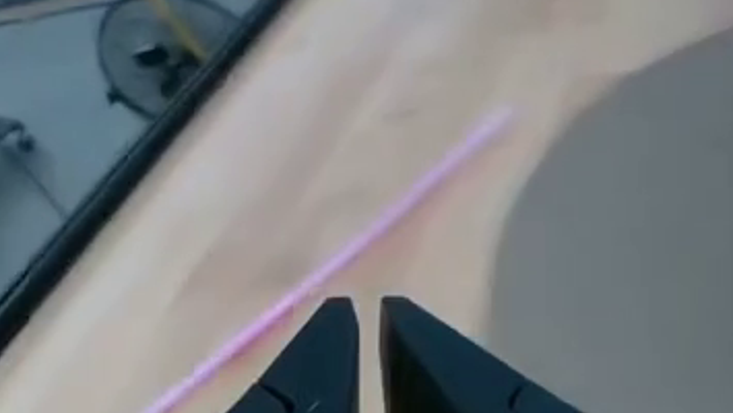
Question: nearer the camera? the point at <131, 327> or the point at <46, 209>
Answer: the point at <131, 327>

Question: nearer the camera? the point at <23, 248> or the point at <577, 137>
Answer: the point at <577, 137>

Question: nearer the camera? the point at <653, 168> or the point at <40, 347>
Answer: the point at <653, 168>

Question: Let me know the depth of the point at <707, 302>.
Answer: 11.1in

Question: How far off is the point at <653, 168> from the point at <23, 248>?
Answer: 95.2in

